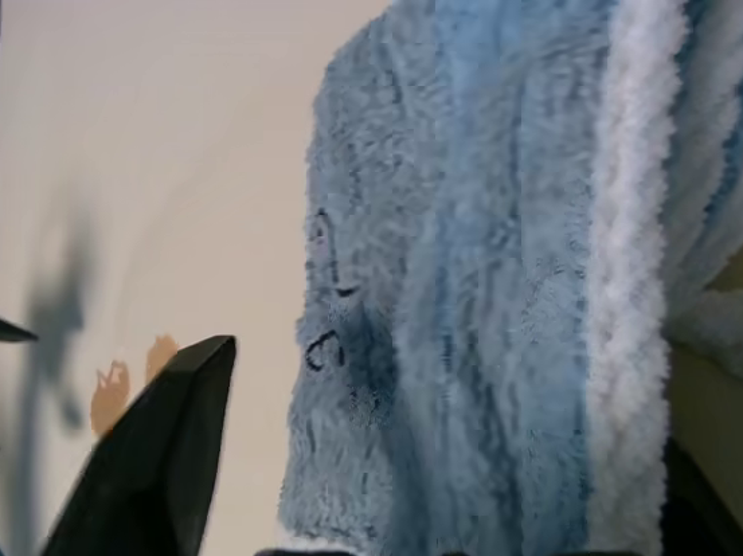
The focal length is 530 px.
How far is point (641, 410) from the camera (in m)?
0.07
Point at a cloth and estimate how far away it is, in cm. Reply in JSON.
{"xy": [488, 395], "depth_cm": 9.7}
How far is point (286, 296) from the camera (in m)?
0.20
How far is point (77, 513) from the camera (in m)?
0.07
